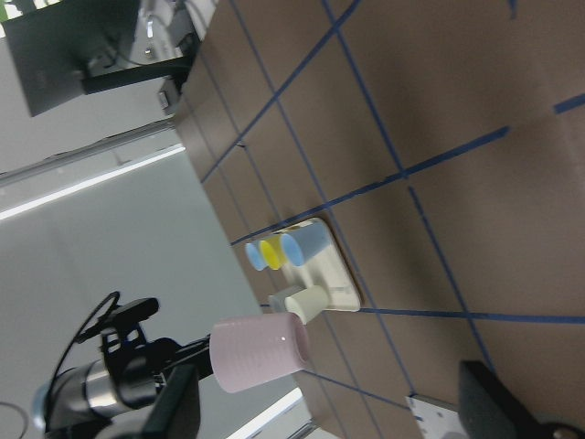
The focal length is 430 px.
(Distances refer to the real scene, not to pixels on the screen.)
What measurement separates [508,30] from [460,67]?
67mm

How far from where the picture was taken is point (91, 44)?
4.017 feet

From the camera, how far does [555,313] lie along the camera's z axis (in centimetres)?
52.0

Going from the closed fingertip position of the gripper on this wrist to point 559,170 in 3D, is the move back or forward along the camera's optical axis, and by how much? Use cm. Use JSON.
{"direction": "forward", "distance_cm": 28.2}

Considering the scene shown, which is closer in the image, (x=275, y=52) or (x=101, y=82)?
(x=275, y=52)

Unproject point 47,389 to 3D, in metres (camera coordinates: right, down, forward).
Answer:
(-0.319, 0.220, 0.547)

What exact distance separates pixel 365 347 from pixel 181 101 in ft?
2.906

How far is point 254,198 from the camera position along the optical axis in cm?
113.9

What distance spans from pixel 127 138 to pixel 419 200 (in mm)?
1133

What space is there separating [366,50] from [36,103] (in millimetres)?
1025

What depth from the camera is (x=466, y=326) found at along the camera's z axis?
2.178 ft

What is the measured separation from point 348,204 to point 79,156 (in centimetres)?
100.0

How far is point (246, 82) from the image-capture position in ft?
2.989

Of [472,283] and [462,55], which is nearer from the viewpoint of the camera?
[462,55]

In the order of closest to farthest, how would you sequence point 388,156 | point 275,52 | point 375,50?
point 375,50, point 388,156, point 275,52

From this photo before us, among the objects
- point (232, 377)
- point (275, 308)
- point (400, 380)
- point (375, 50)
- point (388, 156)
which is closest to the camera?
point (232, 377)

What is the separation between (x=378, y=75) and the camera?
593mm

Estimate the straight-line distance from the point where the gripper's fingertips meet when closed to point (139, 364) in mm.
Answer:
366

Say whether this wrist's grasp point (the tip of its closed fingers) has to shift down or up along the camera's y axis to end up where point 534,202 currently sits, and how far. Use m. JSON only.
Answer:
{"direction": "up", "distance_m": 0.077}

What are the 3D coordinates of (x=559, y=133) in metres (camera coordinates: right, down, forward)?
(0.267, -0.087, 0.426)

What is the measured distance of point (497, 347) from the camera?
0.630 metres

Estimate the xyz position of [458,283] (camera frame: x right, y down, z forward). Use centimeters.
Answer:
(24.6, 9.6, 63.9)

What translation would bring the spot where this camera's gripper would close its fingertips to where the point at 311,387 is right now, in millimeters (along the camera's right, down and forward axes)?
(45, 510, 1279)

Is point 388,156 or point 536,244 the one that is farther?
point 388,156

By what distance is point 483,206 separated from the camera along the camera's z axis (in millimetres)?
541

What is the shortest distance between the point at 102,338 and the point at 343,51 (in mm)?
508

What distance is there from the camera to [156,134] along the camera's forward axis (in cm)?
150.5
